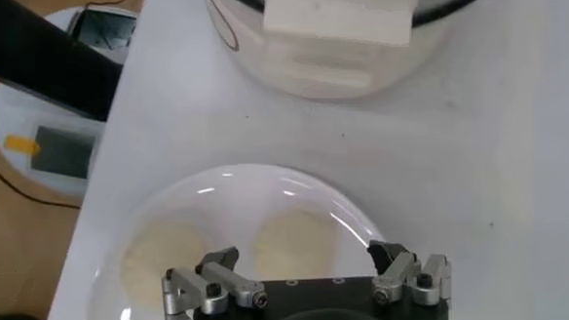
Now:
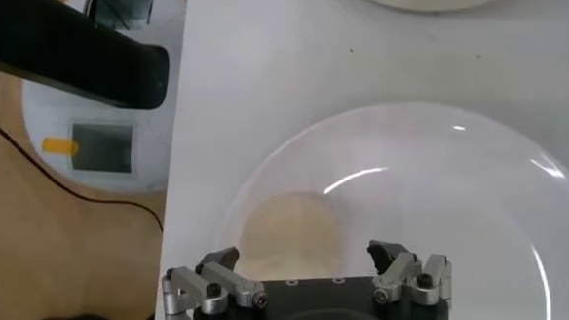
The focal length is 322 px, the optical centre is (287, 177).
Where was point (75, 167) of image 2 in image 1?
[33, 167]
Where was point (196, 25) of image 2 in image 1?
[131, 77]
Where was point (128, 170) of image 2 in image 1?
[84, 176]
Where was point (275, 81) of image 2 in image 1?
[185, 130]
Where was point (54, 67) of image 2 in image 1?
[25, 76]
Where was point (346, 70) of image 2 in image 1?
[242, 130]
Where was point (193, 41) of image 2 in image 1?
[126, 89]
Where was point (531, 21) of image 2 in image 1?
[390, 113]
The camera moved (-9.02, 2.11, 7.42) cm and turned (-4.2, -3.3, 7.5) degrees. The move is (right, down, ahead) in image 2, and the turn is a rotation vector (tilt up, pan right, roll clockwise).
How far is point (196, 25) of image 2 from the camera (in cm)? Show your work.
In image 1: (131, 77)
Lens distortion: small
With the camera's turn undone = (131, 77) rotated by (4.2, 3.3, -7.5) degrees = (137, 74)
Parallax in x = 137 - 196 = -59 px
Pixels from centre = 137 - 287 = -150 px
Depth = (focal length * move right - pixels from centre * move ahead) / parallax = (322 * (-9.02) - (-150) * 7.42) / (-59) = (-2904.44 - (-1113)) / (-59) = -1791.44 / (-59) = 30.4 cm
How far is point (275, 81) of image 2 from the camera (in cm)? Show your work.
In image 1: (185, 130)
Lens distortion: small
With the camera's turn undone = (185, 130) rotated by (4.2, 3.3, -7.5) degrees = (197, 119)
Parallax in x = 197 - 275 = -78 px
Pixels from centre = 197 - 287 = -90 px
Depth = (focal length * move right - pixels from centre * move ahead) / parallax = (322 * (-9.02) - (-90) * 7.42) / (-78) = (-2904.44 - (-667.8)) / (-78) = -2236.64 / (-78) = 28.7 cm
